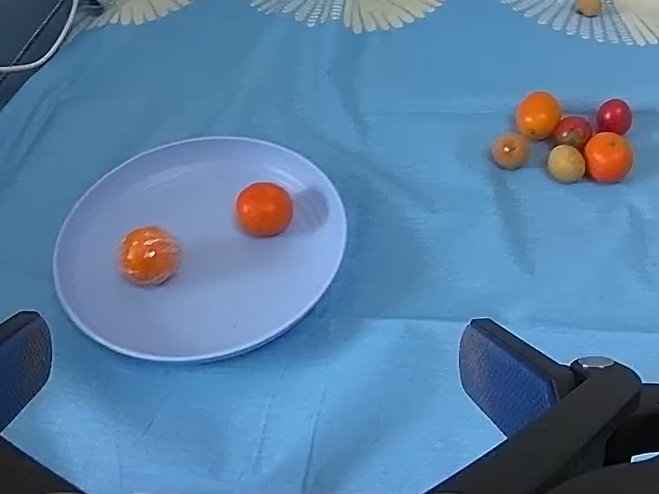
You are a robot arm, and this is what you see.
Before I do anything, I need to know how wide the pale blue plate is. About 7.6in
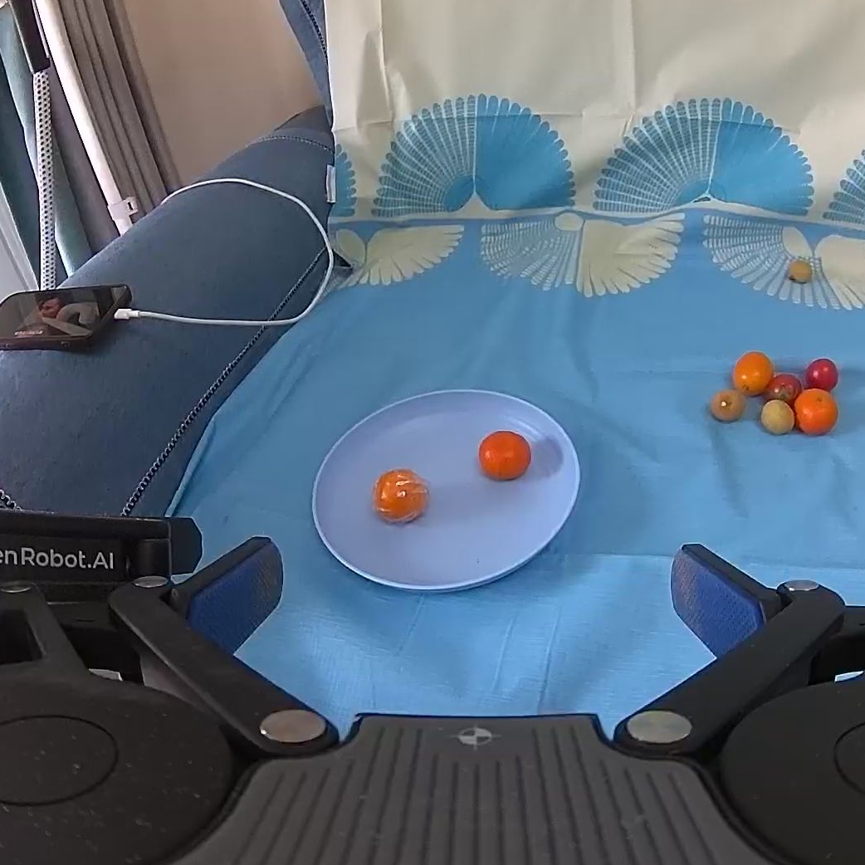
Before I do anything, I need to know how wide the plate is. About 7.6in
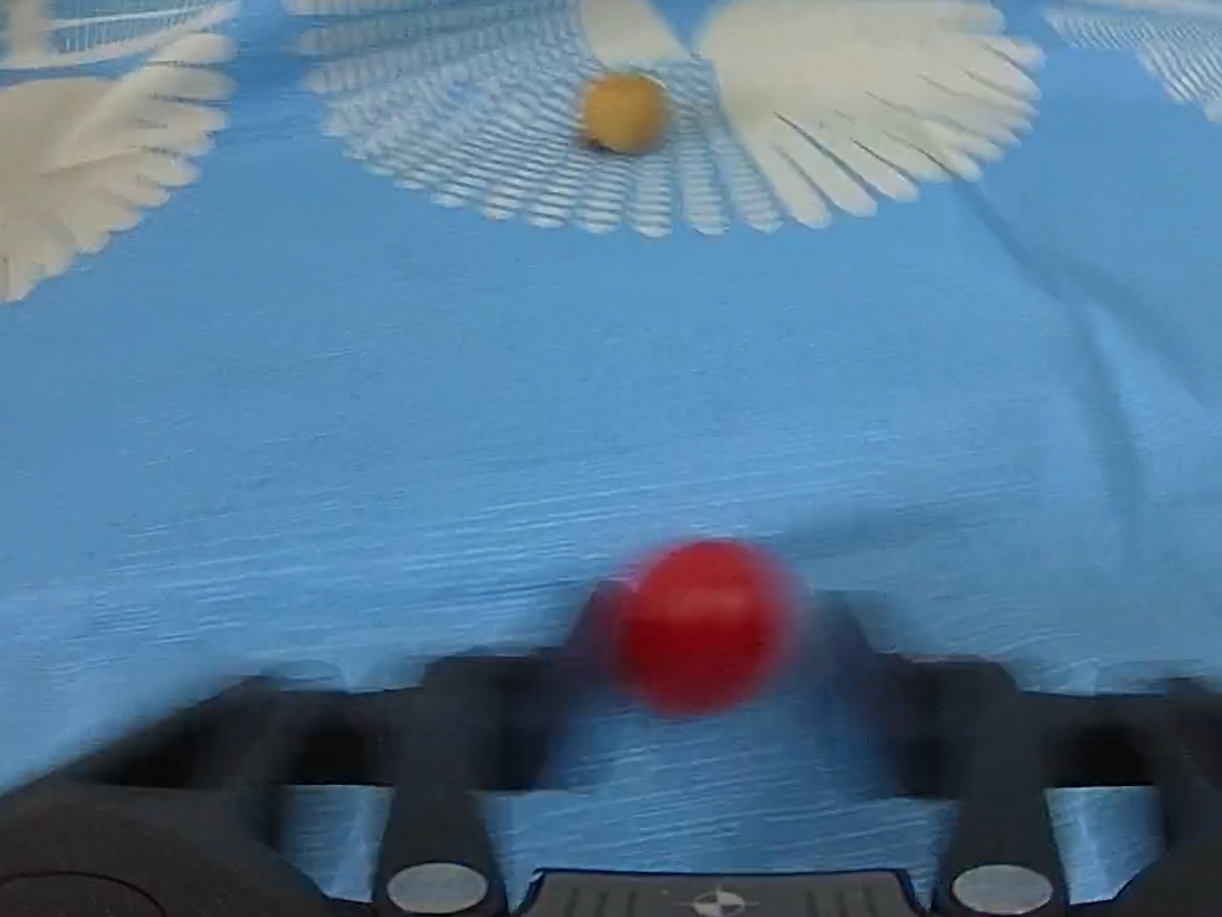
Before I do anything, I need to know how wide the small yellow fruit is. About 1.1in
